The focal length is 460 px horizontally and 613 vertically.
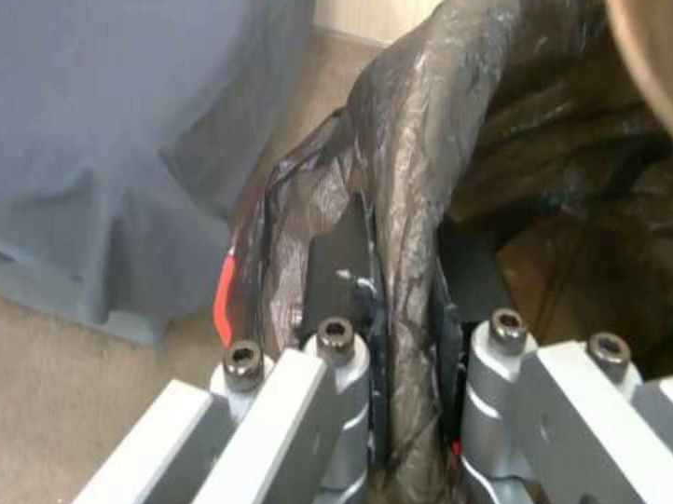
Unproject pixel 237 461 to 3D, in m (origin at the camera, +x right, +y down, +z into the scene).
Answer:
(-0.015, 0.025, 0.073)

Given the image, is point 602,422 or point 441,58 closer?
point 602,422

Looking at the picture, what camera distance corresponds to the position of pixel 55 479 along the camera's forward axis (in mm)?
535

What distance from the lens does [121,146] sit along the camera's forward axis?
0.423 metres

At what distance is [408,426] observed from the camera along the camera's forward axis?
0.107 meters

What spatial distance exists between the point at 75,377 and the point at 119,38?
0.334 m

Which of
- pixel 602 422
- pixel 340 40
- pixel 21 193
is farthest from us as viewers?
pixel 340 40

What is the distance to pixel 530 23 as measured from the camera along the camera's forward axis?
15.4cm

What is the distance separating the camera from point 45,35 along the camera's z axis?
49.4cm

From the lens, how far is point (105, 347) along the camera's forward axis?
0.631 meters

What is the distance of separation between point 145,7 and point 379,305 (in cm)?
54.9

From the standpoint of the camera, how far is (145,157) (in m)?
0.431

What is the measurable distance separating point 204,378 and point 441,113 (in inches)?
22.06

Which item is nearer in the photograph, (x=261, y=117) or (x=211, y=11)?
(x=211, y=11)

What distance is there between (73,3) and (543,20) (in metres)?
0.565

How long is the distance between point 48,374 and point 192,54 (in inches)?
14.55

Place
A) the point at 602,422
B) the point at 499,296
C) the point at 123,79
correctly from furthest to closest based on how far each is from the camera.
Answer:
1. the point at 123,79
2. the point at 499,296
3. the point at 602,422

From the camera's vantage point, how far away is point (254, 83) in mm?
611

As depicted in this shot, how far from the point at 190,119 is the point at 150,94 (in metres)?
0.043

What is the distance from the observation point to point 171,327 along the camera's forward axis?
2.150ft

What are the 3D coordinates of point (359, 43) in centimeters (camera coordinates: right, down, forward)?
(5.9, -38.9, 113.0)

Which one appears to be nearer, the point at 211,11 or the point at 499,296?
the point at 499,296

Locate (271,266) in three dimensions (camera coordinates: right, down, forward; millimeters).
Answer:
(-24, 4, 171)
